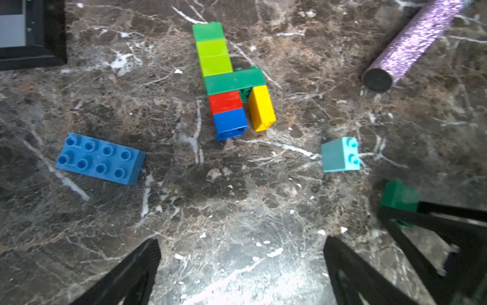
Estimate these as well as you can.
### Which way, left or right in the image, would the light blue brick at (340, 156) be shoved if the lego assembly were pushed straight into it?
right

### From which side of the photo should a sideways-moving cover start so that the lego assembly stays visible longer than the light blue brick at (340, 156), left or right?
right

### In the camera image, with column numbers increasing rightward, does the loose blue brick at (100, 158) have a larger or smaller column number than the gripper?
smaller

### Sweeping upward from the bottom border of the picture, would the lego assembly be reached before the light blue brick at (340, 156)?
no

